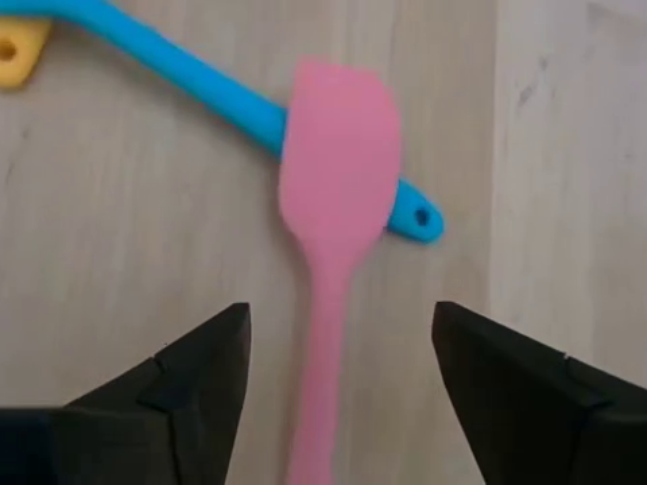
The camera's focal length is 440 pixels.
From the hand's current position, the blue spatula at (175, 74) is to the left.
According to the wrist camera, the blue spatula at (175, 74) sits relative to the claw's center line at 58 millimeters up.
Relative to where the gripper currently aims, the pink spatula at (329, 202) lies 1 millimeter to the left and 20 millimeters up.
